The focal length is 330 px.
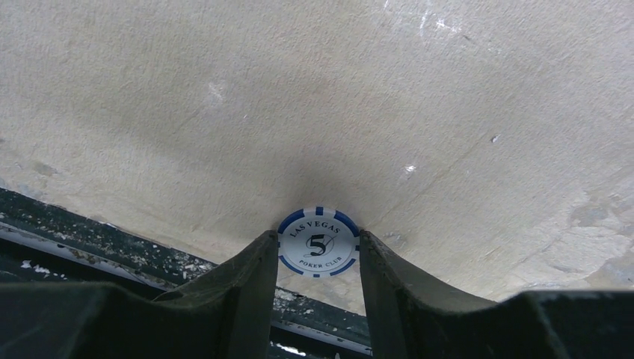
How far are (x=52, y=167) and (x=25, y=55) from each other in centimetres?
4.5

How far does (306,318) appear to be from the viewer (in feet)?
0.596

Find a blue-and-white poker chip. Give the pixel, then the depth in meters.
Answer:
(318,247), 0.152 meters

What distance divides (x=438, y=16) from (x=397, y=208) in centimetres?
7.6

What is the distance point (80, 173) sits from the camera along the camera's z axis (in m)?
0.137

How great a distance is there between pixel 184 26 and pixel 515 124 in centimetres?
12.6

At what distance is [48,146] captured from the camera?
13.2cm

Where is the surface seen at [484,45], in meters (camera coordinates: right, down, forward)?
(0.056, -0.048, 0.111)

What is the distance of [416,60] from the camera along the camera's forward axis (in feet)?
0.374

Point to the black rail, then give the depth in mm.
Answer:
(90, 231), 154 mm

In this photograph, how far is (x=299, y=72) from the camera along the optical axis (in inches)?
4.58

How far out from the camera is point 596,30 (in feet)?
0.355

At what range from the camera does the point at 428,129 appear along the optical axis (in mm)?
126

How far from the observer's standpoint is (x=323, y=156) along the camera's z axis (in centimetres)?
13.2

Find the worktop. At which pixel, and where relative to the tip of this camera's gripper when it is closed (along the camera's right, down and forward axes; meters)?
(373, 90), offset (0.020, -0.060, -0.029)

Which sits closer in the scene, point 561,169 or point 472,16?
point 472,16

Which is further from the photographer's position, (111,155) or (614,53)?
(111,155)

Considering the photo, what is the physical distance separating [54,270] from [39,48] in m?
0.109

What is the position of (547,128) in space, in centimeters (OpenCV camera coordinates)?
(8.7, -2.2, 12.5)
